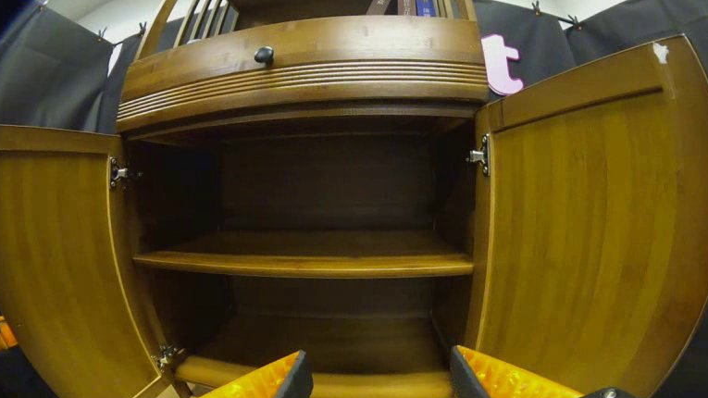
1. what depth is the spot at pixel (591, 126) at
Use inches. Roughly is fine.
Roughly 6 in.
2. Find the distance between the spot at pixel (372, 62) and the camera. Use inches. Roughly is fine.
Roughly 14 in.
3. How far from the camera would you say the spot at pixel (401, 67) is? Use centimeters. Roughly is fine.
Roughly 35 cm.
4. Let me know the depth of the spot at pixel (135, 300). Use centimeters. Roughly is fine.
Roughly 41 cm.
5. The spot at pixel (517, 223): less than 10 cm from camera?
No.
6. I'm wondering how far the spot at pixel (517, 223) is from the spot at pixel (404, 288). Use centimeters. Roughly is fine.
Roughly 56 cm.
